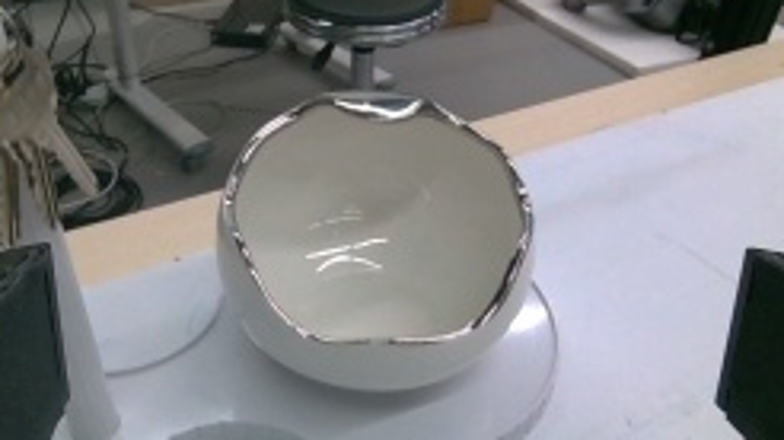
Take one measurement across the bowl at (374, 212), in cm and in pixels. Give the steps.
True span ≈ 12.3 cm
Edges: (374, 94), (374, 390)
Span in the image = 390 - 94 = 296 px
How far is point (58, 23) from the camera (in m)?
2.397
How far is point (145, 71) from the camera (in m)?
2.125
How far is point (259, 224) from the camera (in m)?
0.308
